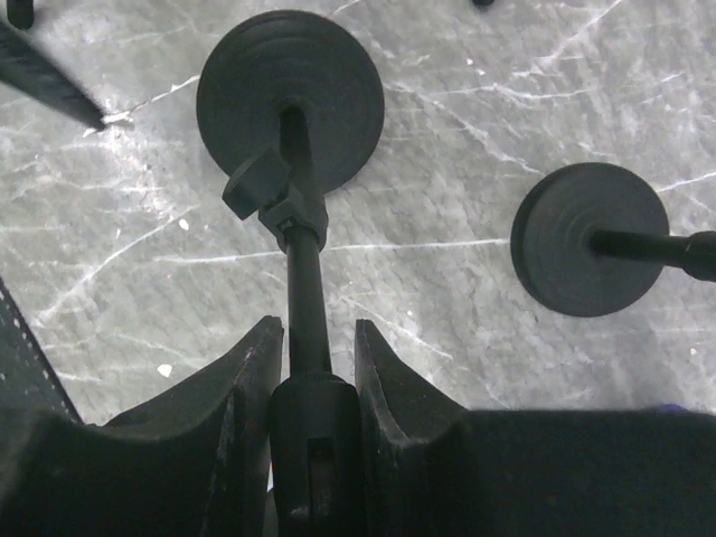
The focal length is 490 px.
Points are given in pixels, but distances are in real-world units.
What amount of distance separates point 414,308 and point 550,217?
0.370ft

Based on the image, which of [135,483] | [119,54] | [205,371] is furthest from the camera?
[119,54]

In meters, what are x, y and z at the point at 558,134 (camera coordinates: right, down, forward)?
(0.141, -0.094, 0.347)

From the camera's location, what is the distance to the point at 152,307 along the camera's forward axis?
0.340 meters

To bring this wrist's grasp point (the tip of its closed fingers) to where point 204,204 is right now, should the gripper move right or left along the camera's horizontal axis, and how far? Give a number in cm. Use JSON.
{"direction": "left", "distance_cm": 9.5}

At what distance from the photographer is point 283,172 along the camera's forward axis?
0.591 ft

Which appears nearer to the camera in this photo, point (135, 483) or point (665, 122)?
point (135, 483)

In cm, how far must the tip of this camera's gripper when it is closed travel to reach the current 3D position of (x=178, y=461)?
9.8

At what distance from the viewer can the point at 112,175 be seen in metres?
0.326

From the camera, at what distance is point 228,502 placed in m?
0.074

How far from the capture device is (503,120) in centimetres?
34.3

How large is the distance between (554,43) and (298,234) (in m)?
0.265

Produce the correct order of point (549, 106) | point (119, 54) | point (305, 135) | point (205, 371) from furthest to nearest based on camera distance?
point (549, 106), point (119, 54), point (305, 135), point (205, 371)

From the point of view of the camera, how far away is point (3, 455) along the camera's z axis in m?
0.031

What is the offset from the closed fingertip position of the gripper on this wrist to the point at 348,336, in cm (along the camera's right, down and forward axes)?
(0.5, 3.1, 20.4)

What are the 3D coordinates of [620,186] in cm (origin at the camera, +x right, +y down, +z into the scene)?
(18.0, -5.7, 34.0)

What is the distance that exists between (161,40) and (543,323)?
0.334 meters

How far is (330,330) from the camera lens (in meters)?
0.352

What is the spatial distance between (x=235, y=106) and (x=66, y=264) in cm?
17.3

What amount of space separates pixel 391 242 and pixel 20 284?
0.264 metres

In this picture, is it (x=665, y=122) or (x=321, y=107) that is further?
(x=665, y=122)

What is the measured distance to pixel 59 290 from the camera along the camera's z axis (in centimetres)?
33.3

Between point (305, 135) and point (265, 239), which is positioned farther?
point (265, 239)

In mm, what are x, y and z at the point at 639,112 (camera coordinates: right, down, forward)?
(199, -111, 350)

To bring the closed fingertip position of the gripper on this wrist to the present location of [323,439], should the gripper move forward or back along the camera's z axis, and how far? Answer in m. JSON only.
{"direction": "back", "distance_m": 0.040}

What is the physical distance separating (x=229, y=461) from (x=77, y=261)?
1.030 feet

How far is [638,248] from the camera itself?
0.293 meters
